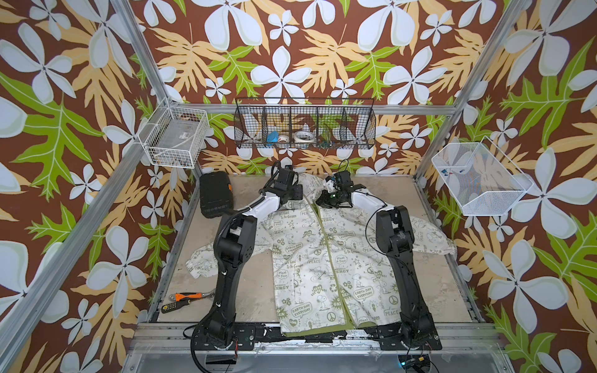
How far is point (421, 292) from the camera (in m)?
0.671
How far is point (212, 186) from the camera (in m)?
1.114
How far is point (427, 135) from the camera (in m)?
1.082
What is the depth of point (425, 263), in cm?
92.7
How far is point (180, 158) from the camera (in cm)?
79.9
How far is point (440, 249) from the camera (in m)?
0.952
